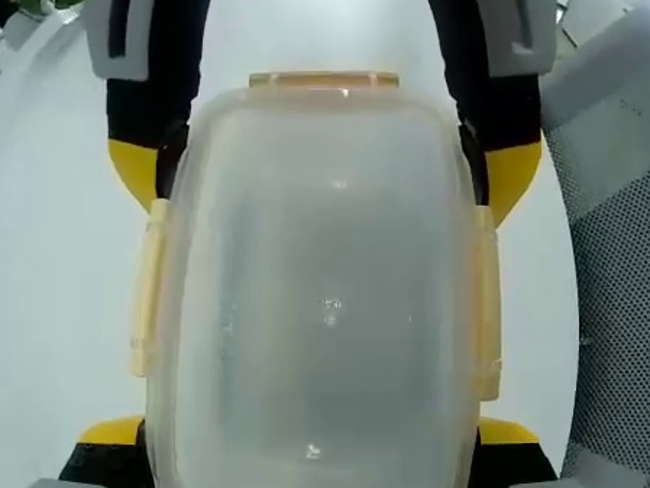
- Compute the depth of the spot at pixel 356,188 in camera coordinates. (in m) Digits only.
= 0.146
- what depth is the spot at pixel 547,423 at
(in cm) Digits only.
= 12.6
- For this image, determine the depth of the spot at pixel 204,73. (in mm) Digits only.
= 224
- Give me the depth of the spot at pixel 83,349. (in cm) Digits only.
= 15.5
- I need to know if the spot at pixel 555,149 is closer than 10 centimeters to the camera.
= No
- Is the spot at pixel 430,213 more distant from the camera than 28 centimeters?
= No
